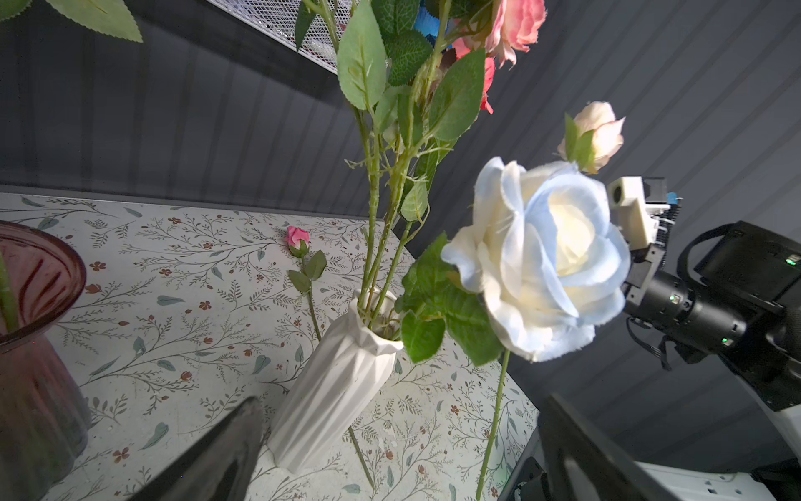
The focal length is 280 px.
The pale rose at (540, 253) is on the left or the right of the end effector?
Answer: right
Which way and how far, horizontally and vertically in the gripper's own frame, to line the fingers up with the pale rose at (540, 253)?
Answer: right: 2.0 in, then up: 1.7 in
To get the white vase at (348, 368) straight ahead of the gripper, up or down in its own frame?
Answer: down
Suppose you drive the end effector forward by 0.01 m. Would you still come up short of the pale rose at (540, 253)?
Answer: yep
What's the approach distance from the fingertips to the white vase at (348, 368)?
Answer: 5.0 in
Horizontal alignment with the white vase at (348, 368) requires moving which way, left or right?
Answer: left
